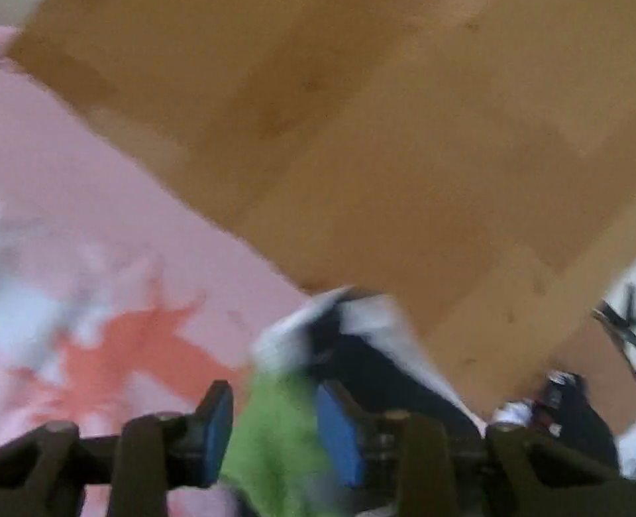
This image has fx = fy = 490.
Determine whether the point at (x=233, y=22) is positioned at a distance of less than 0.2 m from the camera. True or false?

false

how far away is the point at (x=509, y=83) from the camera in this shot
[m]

0.479 m

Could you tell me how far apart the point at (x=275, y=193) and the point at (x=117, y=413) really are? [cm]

33.5 cm

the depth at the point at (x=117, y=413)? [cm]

22.2 cm

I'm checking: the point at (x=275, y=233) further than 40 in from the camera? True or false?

false

